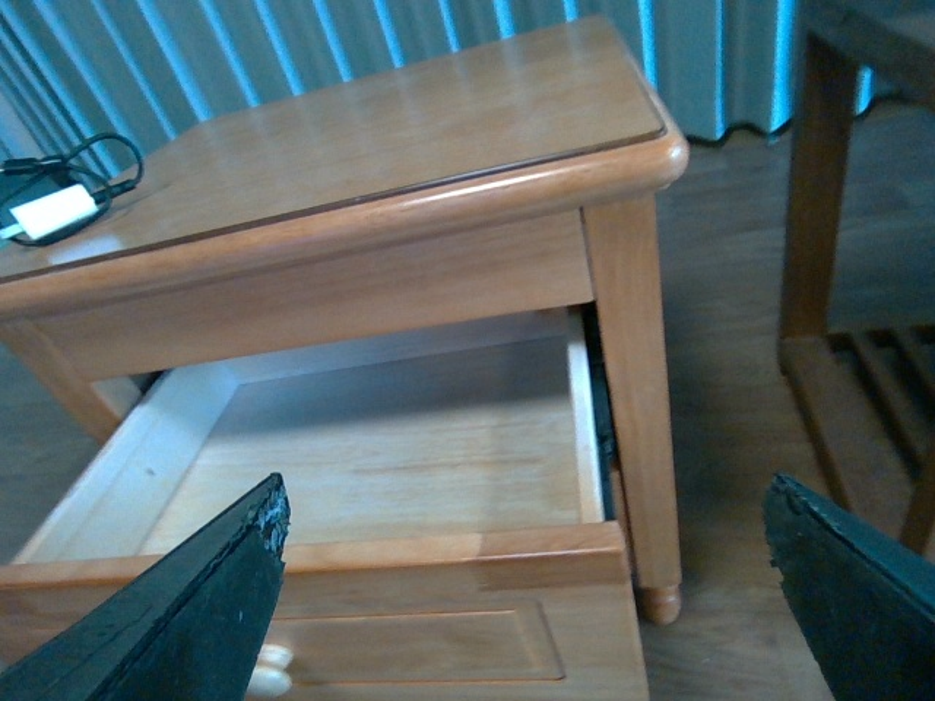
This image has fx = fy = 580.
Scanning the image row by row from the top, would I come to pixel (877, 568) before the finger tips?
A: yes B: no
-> B
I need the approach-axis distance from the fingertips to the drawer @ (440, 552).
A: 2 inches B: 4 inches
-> B
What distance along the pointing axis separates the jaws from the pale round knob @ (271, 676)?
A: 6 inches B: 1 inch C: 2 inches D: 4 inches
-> D
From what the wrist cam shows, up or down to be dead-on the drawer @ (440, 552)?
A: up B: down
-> B
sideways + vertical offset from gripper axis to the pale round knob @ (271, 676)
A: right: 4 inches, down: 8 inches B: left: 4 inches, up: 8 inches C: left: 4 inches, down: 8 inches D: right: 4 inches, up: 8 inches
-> C
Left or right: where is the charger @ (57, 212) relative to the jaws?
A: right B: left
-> B
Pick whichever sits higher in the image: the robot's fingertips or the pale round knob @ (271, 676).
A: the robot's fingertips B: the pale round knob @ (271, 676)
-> A
